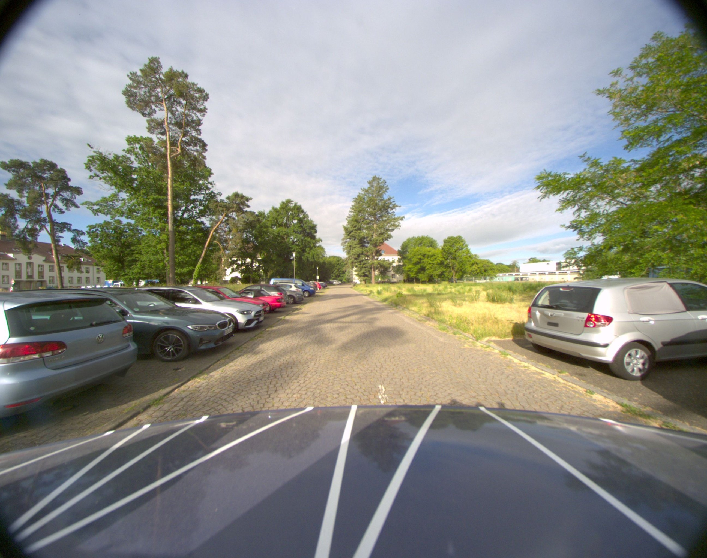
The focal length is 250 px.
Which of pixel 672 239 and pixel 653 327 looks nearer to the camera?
pixel 653 327

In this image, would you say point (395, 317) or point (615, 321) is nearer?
point (615, 321)

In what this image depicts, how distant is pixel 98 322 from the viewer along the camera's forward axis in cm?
350

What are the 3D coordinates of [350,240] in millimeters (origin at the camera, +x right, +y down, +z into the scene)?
(-1242, -11702, 71429)

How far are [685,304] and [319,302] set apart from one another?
18.0m

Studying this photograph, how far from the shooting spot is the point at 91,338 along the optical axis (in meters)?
3.20

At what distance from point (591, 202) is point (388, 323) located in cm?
726

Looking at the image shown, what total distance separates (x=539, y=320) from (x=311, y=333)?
607cm

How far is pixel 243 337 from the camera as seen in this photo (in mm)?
7852

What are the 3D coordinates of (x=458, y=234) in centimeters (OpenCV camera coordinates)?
(2384, -1069, 5686)

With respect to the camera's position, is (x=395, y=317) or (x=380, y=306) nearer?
(x=395, y=317)

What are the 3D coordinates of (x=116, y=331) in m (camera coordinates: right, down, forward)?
(-3.53, 0.73, 3.67)

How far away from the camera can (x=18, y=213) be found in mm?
36672

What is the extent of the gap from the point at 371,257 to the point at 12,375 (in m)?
69.8

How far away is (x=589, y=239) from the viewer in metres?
9.14

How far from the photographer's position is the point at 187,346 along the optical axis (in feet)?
16.1

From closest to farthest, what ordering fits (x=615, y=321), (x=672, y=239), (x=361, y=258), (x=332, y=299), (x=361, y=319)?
(x=615, y=321), (x=672, y=239), (x=361, y=319), (x=332, y=299), (x=361, y=258)

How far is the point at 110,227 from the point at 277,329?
73795 mm

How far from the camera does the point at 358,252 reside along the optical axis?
6571cm

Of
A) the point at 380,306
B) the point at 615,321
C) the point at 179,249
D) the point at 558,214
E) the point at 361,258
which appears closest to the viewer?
the point at 615,321

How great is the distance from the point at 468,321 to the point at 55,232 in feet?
202

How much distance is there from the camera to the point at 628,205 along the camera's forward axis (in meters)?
7.16

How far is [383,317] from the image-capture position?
11023mm
